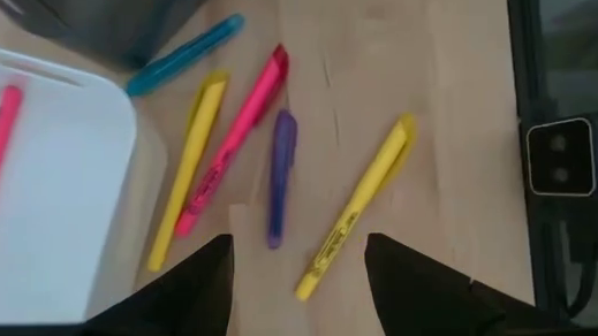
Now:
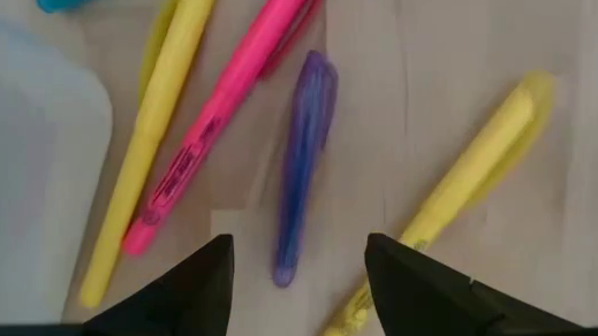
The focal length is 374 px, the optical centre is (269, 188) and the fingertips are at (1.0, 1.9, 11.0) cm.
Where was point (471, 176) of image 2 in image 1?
[377, 175]
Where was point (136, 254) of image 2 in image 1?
[184, 234]
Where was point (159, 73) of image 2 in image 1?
[196, 125]
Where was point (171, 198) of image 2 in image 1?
[205, 197]
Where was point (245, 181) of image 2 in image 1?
[248, 185]
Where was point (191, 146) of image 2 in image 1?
[216, 166]
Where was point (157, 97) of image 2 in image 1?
[195, 138]
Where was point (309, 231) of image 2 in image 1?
[289, 213]
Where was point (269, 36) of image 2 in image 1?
[256, 104]
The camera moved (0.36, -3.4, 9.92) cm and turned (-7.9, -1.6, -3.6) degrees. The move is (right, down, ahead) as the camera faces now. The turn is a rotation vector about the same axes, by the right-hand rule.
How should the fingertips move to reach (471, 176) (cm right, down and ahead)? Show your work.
In image 1: (377, 175)
Lens distortion: small
With the camera's turn undone = (377, 175) rotated by (7.9, 1.6, 3.6) degrees = (392, 130)
Disparity in x = 392 - 471 = -79 px
Pixels from centre = 392 - 269 = 123 px
Depth = (focal length * move right - pixels from centre * move ahead) / disparity = (374 * 0.36 - 123 * 9.92) / (-79) = (134.64 - 1220.16) / (-79) = -1085.52 / (-79) = 13.7 cm
Right of the camera = (x - centre x) * depth / focal length = (471 - 269) * 13.7 / 374 = 7.4 cm
Down from the camera = (y - centre y) * depth / focal length = (176 - 188) * 13.7 / 374 = -0.4 cm
From the fingertips = (right, down, depth) - fingertips = (7.4, -0.4, 13.7) - (1.0, 1.9, 11.0) = (6.4, -2.3, 2.7) cm
Is that point where the fingertips would close? no
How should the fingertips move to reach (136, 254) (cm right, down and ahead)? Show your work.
In image 1: (184, 234)
Lens distortion: small
With the camera's turn undone = (184, 234) rotated by (7.9, 1.6, 3.6) degrees = (194, 177)
Disparity in y = 177 - 254 = -77 px
Pixels from centre = 177 - 188 = -11 px
Depth = (focal length * move down - pixels from centre * move ahead) / disparity = (374 * (-3.4) - (-11) * 9.92) / (-77) = (-1271.6 - (-109.12)) / (-77) = -1162.48 / (-77) = 15.1 cm
Right of the camera = (x - centre x) * depth / focal length = (136 - 269) * 15.1 / 374 = -5.4 cm
Down from the camera = (y - centre y) * depth / focal length = (254 - 188) * 15.1 / 374 = 2.7 cm
From the fingertips = (right, down, depth) - fingertips = (-5.4, 2.7, 15.1) - (1.0, 1.9, 11.0) = (-6.4, 0.8, 4.1) cm
Is that point where the fingertips would close? no
